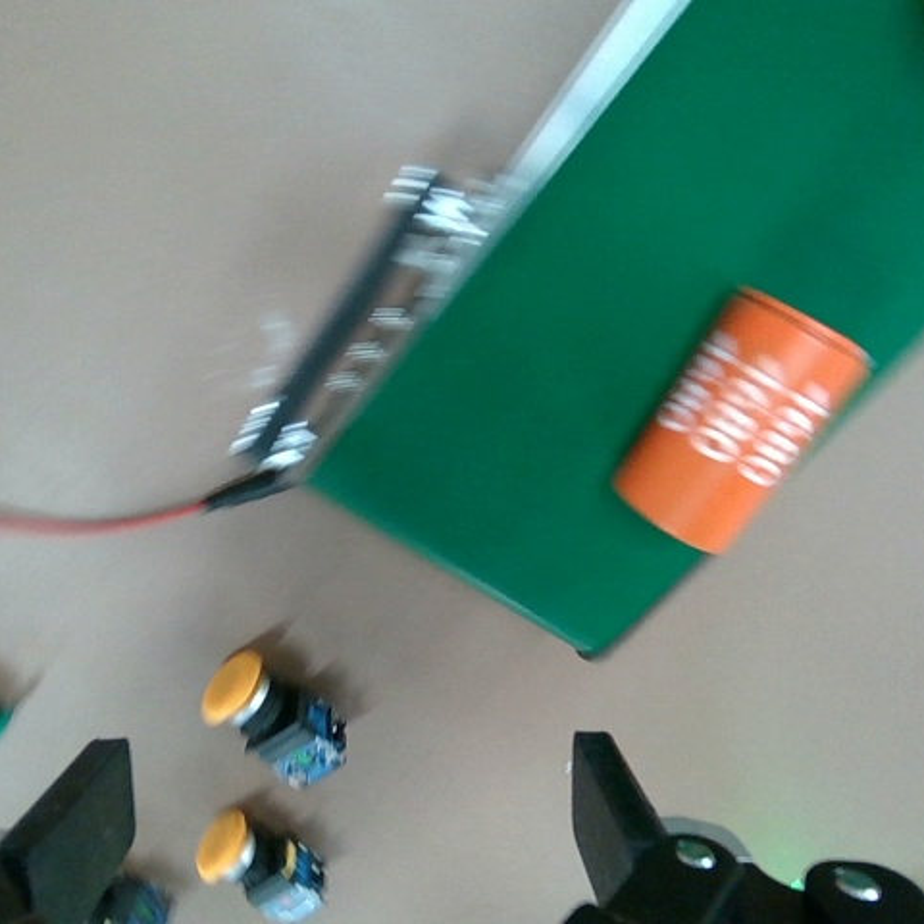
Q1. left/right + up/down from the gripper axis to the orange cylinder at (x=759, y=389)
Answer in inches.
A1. 5.1 in right, 3.2 in up

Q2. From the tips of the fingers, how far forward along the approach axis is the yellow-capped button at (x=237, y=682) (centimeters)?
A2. About 21.4 cm

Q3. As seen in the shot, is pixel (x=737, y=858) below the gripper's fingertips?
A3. Yes

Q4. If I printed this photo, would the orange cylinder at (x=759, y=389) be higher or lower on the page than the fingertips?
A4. Higher

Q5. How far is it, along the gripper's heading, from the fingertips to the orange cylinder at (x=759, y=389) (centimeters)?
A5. About 9.4 cm

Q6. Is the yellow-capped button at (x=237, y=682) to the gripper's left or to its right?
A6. Left

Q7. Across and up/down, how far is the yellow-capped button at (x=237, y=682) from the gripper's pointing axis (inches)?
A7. 3.0 in left, 2.6 in down

